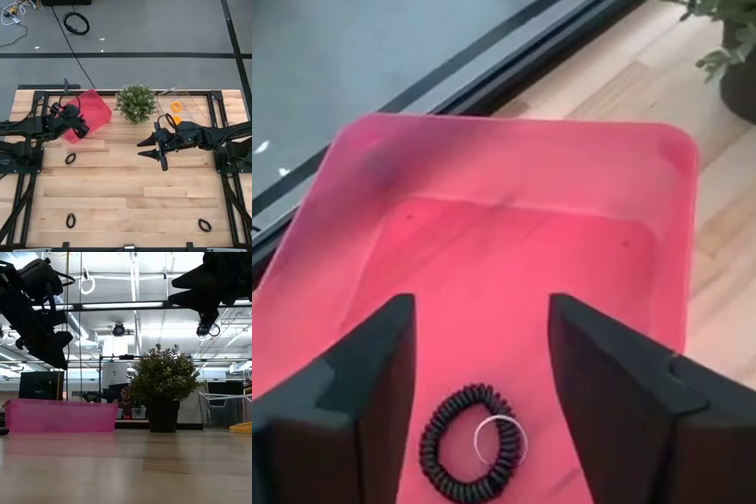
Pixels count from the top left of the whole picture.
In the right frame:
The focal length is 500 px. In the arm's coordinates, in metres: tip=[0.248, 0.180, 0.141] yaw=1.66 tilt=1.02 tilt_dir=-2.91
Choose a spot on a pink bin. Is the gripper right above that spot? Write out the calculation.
Pink bin: at (403, 244)
Where the gripper would land: (540, 471)
Error right in the picture: about -0.068 m
Error up in the picture: about 0.135 m
Picture right, in the arm's axes = (cos(yaw), sin(yaw)) = (cos(1.66), sin(1.66)) = (-0.089, 0.996)
Picture up, in the arm's axes = (-sin(yaw), cos(yaw)) = (-0.996, -0.089)
Move = error right * picture right + error up * picture up = -0.068 * (-0.089, 0.996) + 0.135 * (-0.996, -0.089) = (-0.128, -0.080) m
Goal = tip + move = (0.248, 0.180) + (-0.128, -0.080) = (0.120, 0.100) m
Distance to move = sqrt((-0.128)^2 + (-0.080)^2) = 0.151 m
Lined up (within 0.02 m)? 0.151 >= 0.02, so no
